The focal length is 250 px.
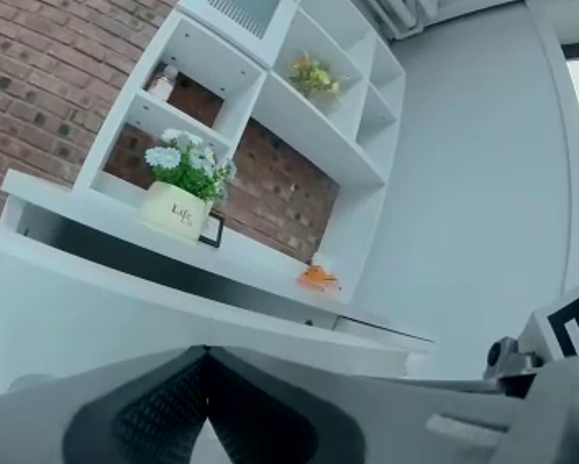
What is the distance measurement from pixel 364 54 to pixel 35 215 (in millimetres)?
1281

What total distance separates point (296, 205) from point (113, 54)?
96.9cm

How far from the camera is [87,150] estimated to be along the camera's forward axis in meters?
0.569

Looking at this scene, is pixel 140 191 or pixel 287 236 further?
pixel 287 236

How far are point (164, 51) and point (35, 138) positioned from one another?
483mm

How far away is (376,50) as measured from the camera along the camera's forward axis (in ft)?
3.535

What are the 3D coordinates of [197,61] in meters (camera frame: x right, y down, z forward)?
(-0.237, -0.507, 0.605)

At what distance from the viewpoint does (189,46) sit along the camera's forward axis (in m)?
0.544

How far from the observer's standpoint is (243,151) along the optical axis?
956 mm

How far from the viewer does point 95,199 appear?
0.380 meters

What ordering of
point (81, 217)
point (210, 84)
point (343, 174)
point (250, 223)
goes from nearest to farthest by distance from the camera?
point (81, 217) < point (210, 84) < point (250, 223) < point (343, 174)

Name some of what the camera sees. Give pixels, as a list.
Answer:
- panel (61,304)

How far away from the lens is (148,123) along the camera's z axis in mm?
550

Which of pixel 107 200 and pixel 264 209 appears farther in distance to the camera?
pixel 264 209

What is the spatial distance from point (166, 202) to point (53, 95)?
61.7 cm

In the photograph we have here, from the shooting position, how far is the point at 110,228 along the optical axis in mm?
136

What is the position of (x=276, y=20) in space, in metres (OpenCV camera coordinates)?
(0.004, -0.621, 0.613)

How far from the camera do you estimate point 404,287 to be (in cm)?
125.9
